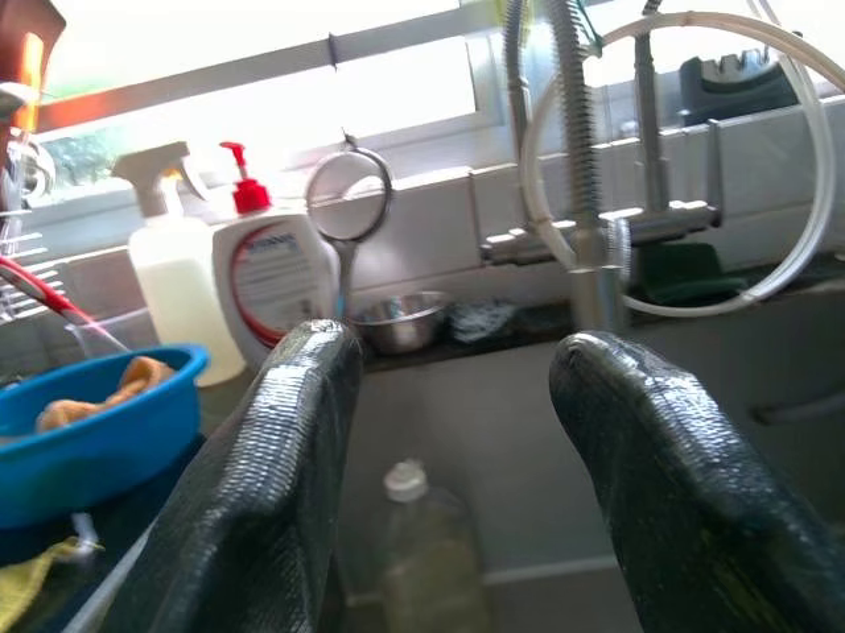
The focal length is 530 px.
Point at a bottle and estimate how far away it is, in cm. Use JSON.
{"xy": [420, 555], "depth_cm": 38.9}
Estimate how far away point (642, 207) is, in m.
0.404
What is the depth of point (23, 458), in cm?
25.2
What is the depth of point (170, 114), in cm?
46.6
